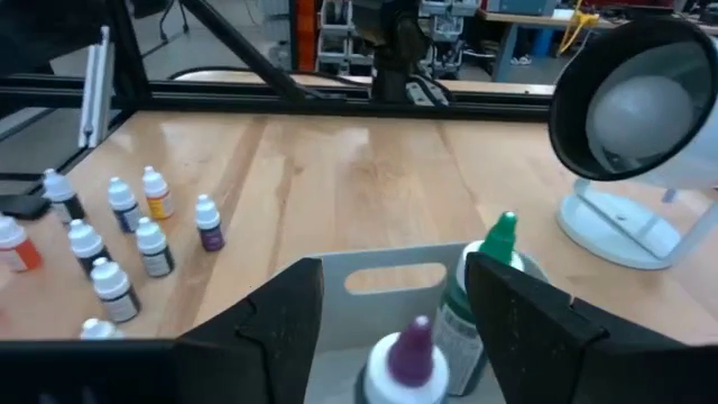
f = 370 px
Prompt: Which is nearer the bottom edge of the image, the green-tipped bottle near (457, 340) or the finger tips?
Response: The green-tipped bottle near (457, 340) is closer to the bottom edge than the finger tips.

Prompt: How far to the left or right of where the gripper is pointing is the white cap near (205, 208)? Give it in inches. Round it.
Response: That's 5 in to the left.

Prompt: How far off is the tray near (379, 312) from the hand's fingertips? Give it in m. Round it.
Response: I'd put it at 0.12 m.

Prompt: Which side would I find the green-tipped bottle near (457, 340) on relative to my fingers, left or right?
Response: Pretty sure it's right.

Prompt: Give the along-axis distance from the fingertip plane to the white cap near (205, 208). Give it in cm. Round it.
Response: Still 16 cm.

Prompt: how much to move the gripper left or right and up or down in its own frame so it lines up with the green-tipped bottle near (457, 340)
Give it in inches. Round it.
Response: Move 1 in to the right and 3 in down.

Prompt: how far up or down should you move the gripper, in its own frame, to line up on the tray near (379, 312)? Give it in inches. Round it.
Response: In the gripper's own frame, the vertical correction needed to align with the tray near (379, 312) is 3 in down.

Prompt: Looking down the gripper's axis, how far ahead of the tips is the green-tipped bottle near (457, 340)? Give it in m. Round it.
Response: Approximately 0.05 m.

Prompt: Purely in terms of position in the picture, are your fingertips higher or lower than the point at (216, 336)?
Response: The fingertips are higher in the picture.

